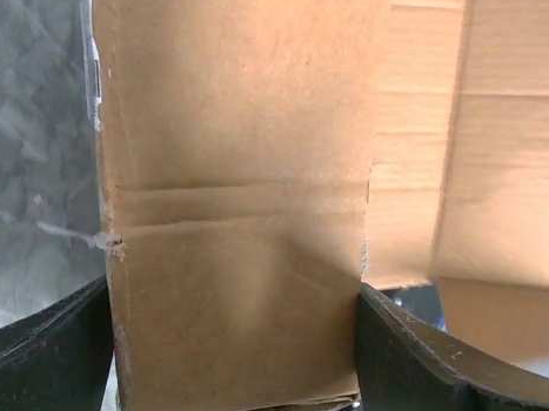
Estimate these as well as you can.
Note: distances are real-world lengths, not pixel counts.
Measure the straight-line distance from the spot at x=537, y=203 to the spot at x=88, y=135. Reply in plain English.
Straight-line distance, the spot at x=537, y=203 to the spot at x=88, y=135: 18.5 cm.

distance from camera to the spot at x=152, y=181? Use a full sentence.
Relative to the camera, the spot at x=152, y=181 sits at a depth of 10.6 cm.

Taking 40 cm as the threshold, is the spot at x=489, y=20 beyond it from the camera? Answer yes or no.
no

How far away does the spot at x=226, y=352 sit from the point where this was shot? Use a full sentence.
Looking through the camera, the spot at x=226, y=352 is about 12.0 cm away.

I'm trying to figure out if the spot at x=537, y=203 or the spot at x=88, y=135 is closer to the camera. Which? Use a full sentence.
Between the spot at x=537, y=203 and the spot at x=88, y=135, the one closer to the camera is the spot at x=88, y=135.

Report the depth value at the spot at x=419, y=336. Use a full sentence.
In this image, the depth of the spot at x=419, y=336 is roughly 9.7 cm.

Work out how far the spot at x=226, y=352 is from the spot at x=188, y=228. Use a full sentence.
The segment joining the spot at x=226, y=352 and the spot at x=188, y=228 has a length of 3.6 cm.

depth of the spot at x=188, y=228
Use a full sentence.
From where the picture was taken, the spot at x=188, y=228 is about 11.1 cm away.

